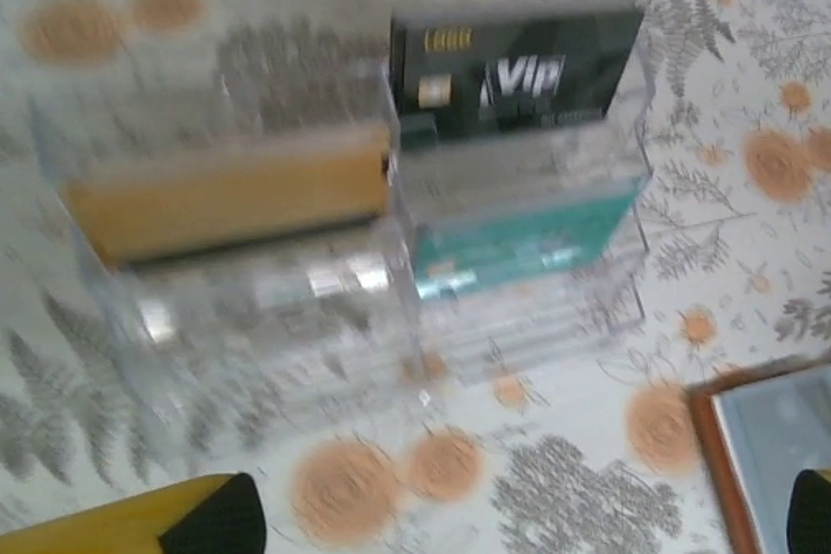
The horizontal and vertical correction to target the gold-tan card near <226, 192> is 9 cm left and 1 cm up.
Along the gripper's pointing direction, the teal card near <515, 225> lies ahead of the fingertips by 15 cm.
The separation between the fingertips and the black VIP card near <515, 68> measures 16 cm.
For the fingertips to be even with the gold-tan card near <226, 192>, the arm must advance 11 cm.
